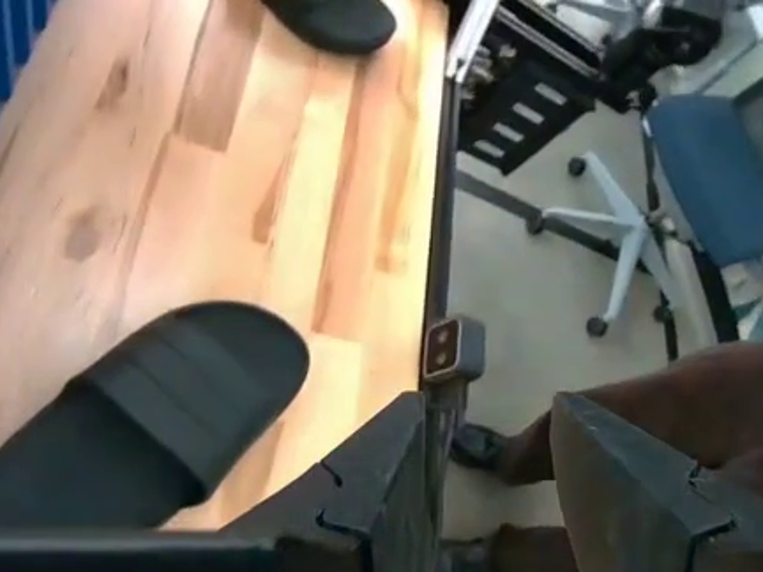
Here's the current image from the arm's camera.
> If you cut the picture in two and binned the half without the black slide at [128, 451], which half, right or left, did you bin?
right
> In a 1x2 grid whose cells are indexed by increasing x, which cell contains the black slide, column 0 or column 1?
column 0
